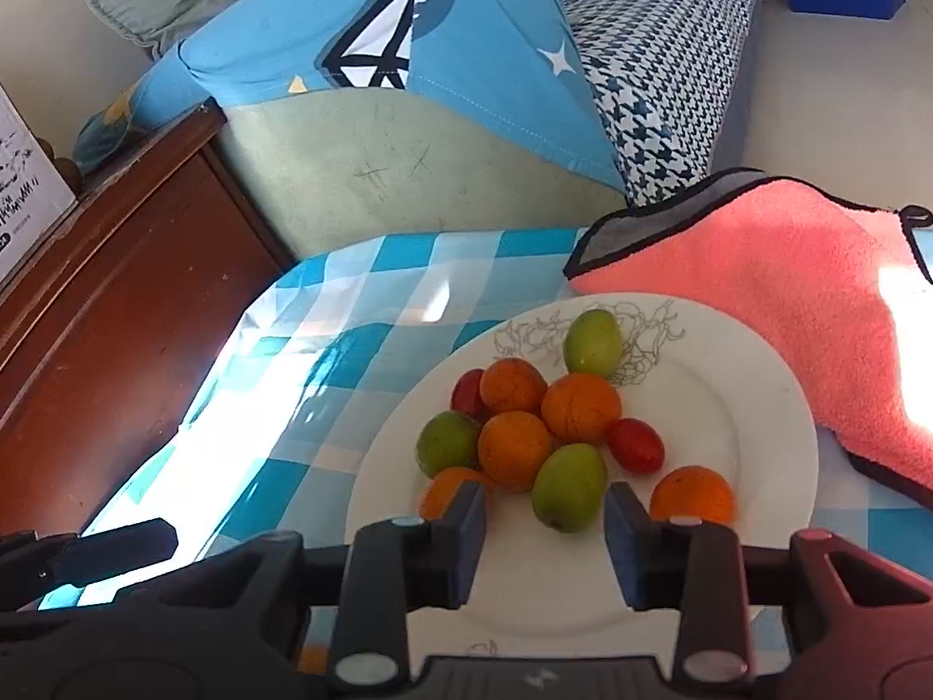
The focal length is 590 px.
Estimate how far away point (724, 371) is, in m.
0.25
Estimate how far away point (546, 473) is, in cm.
22.4
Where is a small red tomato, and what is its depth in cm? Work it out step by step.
Pixel: (637, 448)
Edge pixels: (616, 459), (656, 432)
Apparent span = sqrt((656 - 616)^2 + (459 - 432)^2) = 48 px
Actual span: about 1.9 cm
Distance from the camera = focal length * actual span / apparent span = 590 * 1.9 / 48 = 23.4 cm
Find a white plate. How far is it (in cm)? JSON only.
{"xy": [721, 398], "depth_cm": 24.1}
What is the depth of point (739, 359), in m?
0.25
